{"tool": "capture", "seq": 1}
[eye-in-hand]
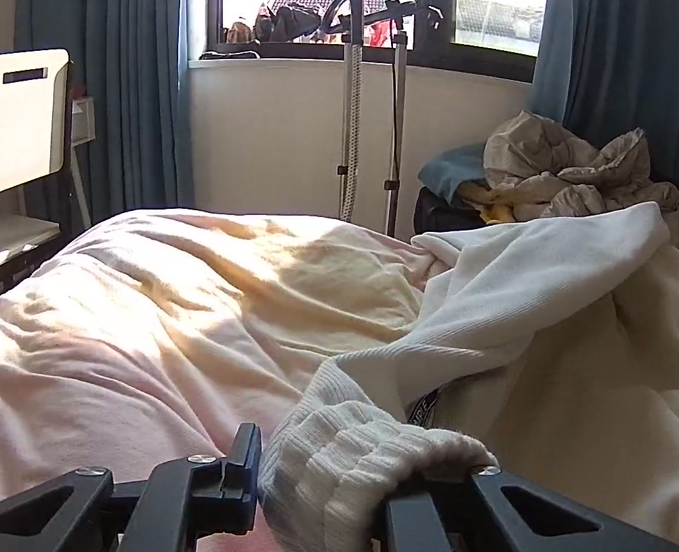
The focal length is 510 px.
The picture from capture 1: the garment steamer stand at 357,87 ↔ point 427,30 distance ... 0.58m
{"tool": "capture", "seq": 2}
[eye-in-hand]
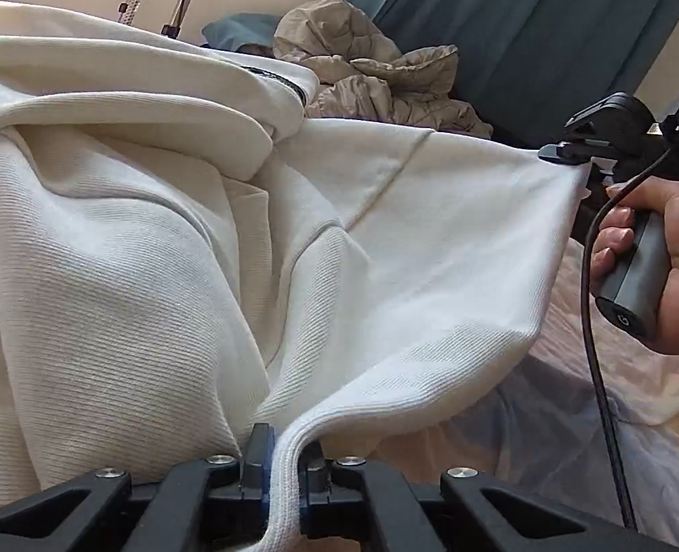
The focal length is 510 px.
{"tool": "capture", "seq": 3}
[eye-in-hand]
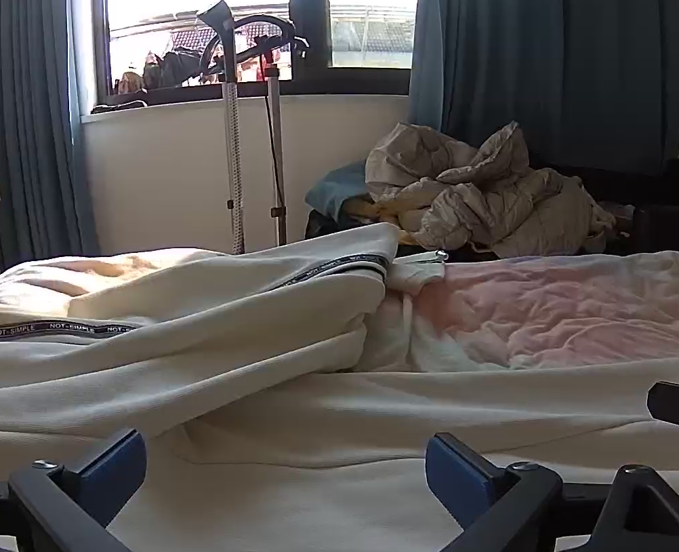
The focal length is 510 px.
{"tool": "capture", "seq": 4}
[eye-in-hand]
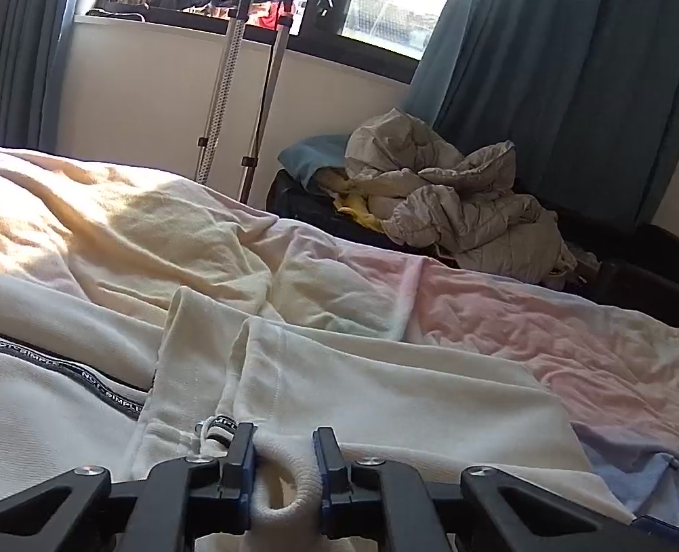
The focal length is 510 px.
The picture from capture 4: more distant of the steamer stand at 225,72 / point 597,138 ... point 597,138
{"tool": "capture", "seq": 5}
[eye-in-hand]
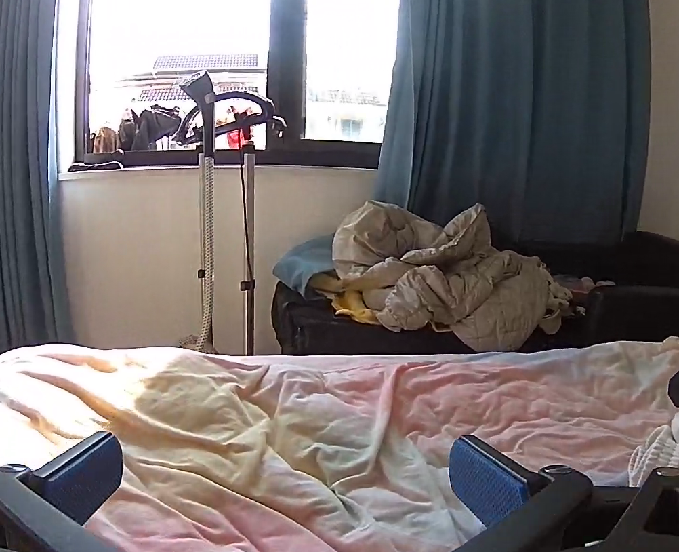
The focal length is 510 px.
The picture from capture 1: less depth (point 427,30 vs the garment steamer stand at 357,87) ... the garment steamer stand at 357,87
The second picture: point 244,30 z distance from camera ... 1.25m
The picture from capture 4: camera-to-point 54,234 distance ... 0.38m
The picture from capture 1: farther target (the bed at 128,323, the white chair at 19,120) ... the white chair
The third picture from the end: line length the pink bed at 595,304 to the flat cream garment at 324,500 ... 0.48m
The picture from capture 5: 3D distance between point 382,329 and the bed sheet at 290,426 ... 0.83m
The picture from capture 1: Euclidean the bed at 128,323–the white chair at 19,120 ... 0.97m
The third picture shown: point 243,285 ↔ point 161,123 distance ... 1.35m
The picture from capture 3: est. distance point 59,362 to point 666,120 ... 2.28m
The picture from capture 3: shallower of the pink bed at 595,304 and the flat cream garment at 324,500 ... the flat cream garment
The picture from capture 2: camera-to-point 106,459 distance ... 0.10m
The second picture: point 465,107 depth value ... 1.25m
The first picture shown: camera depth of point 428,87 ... 1.61m
